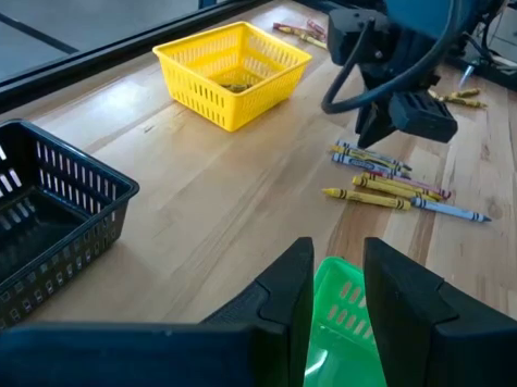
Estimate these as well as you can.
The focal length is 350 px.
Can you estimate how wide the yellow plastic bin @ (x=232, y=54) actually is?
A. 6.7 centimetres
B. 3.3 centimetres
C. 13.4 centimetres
C. 13.4 centimetres
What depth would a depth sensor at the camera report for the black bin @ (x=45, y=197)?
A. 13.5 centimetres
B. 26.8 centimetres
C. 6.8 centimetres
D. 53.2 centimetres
B. 26.8 centimetres
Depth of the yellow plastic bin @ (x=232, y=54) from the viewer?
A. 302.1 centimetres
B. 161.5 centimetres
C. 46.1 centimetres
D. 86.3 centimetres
C. 46.1 centimetres
